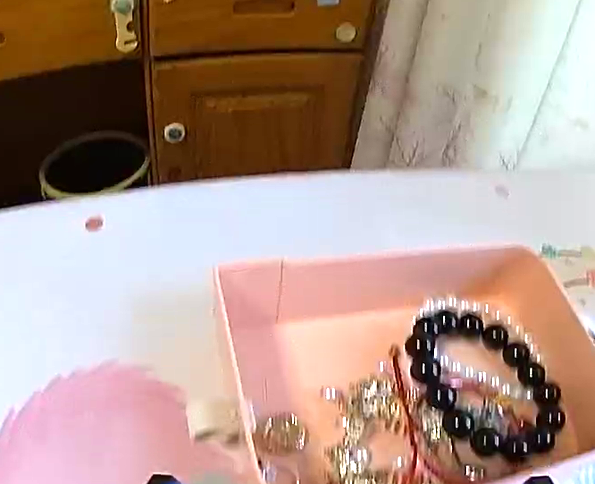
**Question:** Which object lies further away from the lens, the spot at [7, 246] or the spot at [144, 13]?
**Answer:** The spot at [144, 13] is deeper.

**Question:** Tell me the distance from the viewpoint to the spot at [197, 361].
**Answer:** Roughly 27.3 centimeters.

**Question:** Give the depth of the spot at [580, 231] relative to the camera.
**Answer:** 38.2 centimeters from the camera.

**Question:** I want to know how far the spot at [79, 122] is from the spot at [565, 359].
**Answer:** Estimated: 116.9 centimeters.

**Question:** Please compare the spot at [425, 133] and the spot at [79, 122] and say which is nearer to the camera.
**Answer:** Closer: the spot at [425, 133]

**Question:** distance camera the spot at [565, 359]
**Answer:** Its depth is about 26.1 centimeters.

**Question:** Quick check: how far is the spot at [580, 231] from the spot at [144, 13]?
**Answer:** Around 63.5 centimeters.

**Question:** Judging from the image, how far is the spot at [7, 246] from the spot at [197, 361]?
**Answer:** That's roughly 15.9 centimeters.

